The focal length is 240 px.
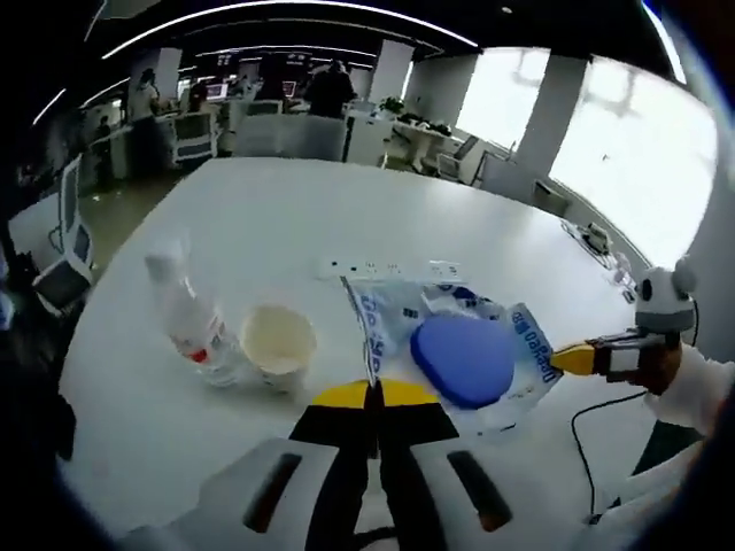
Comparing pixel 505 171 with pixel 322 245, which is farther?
pixel 505 171

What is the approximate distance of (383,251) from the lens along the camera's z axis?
452 millimetres

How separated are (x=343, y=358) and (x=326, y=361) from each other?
0.021 meters

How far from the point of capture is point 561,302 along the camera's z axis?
0.468 meters

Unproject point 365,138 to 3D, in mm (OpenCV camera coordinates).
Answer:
(-108, -1642, 2655)

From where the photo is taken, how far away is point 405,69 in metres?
4.159

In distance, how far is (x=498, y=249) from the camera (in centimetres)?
57.8

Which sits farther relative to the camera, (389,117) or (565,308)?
(389,117)

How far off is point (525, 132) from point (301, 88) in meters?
2.847

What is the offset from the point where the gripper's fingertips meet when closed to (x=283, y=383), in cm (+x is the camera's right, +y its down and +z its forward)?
(-8.3, 5.4, 7.5)

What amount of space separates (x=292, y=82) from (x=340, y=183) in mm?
2694

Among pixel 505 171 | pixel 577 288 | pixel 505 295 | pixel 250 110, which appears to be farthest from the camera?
pixel 250 110

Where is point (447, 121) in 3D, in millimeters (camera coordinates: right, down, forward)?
(1395, -2903, 3859)

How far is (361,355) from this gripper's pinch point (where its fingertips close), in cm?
16.9

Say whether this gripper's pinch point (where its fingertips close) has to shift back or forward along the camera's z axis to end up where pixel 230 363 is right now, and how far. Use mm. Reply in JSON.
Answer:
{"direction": "forward", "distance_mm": 71}

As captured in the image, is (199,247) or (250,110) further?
(250,110)

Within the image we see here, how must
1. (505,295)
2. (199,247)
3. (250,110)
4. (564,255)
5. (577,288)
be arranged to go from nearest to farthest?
(199,247)
(505,295)
(577,288)
(564,255)
(250,110)

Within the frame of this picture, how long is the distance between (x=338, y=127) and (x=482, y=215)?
645mm

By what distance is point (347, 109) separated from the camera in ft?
7.089

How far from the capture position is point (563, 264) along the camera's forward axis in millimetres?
639

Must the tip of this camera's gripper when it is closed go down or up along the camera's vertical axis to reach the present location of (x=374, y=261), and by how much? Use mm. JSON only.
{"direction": "up", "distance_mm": 70}

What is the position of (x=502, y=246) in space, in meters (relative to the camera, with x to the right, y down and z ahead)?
(0.351, -0.072, 0.600)

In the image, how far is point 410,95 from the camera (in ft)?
15.171

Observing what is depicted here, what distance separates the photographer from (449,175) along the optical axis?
2536 millimetres

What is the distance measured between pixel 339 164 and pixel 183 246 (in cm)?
60.8

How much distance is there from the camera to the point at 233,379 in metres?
0.214

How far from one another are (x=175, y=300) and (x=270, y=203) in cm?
43.0
